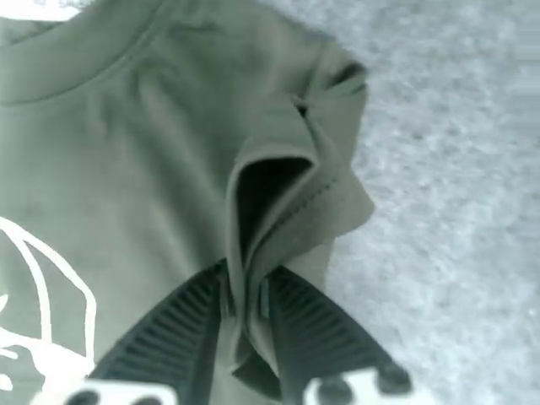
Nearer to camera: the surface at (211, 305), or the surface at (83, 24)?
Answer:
The surface at (211, 305) is closer to the camera.
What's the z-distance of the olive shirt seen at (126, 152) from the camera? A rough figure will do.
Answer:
Approximately 15 centimeters.
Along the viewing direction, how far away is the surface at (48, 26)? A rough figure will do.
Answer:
It's about 14 centimeters away.
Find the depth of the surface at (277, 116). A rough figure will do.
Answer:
Close to 14 centimeters.
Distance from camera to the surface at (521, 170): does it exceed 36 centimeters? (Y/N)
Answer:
N.
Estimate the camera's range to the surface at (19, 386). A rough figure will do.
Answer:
18 centimeters from the camera.
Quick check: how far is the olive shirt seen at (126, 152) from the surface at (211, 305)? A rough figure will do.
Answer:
Roughly 8 centimeters in a straight line.
